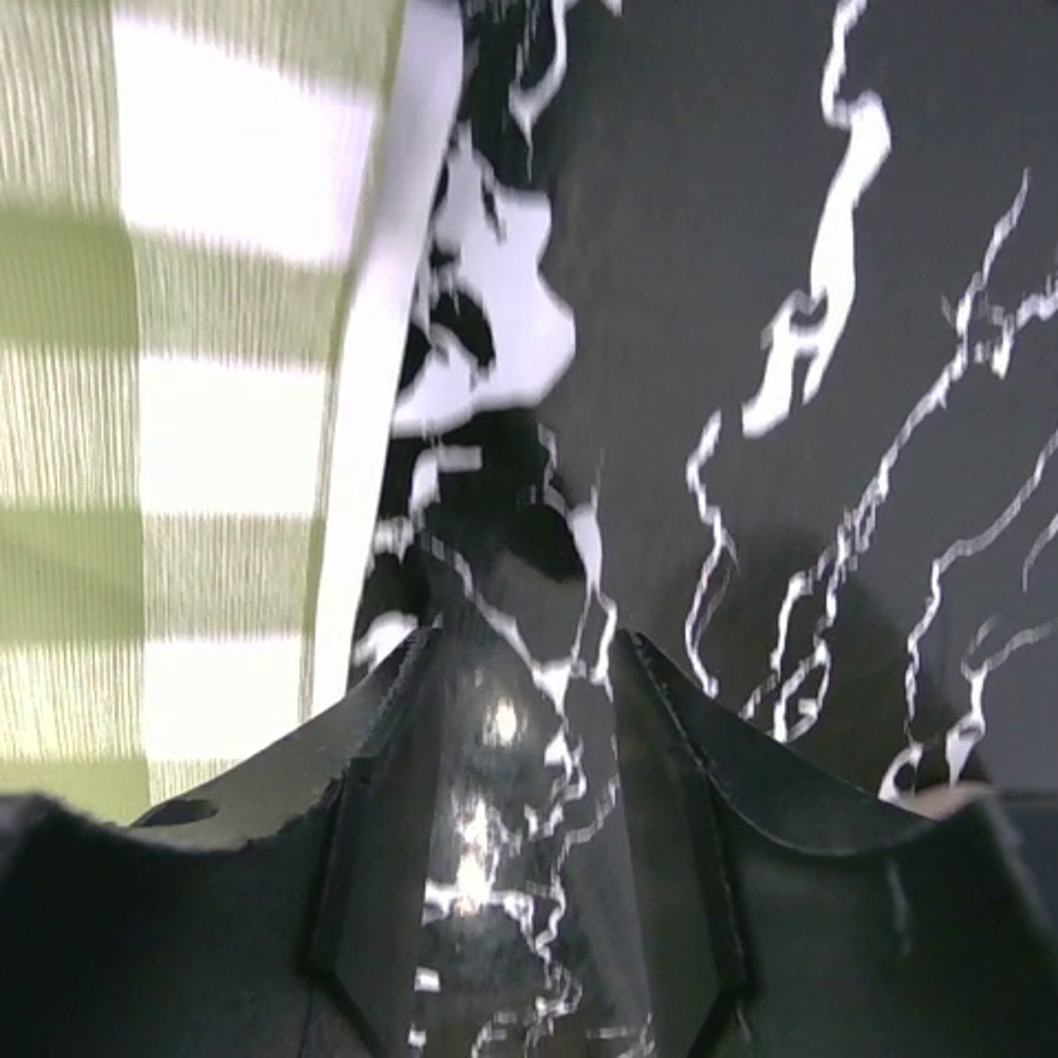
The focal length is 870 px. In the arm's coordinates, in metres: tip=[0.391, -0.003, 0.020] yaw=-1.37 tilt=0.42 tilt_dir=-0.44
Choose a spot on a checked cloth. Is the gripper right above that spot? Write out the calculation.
Checked cloth: at (93, 199)
Where the gripper would land: (510, 614)
Gap right in the picture ≈ -0.052 m
Gap up in the picture ≈ 0.076 m
Picture right, in the arm's axes = (cos(yaw), sin(yaw)) = (cos(-1.37), sin(-1.37)) = (0.199, -0.980)
Picture up, in the arm's axes = (-sin(yaw), cos(yaw)) = (0.980, 0.199)
Move = gap right × picture right + gap up × picture up = -0.052 × (0.199, -0.980) + 0.076 × (0.980, 0.199) = (0.064, 0.066) m
New position = tip + move = (0.391, -0.003) + (0.064, 0.066) = (0.455, 0.063) m
Distance to move = √(0.064² + 0.066²) = 0.092 m
Lined up (within 0.02 m)? 0.092 ≥ 0.02, so no
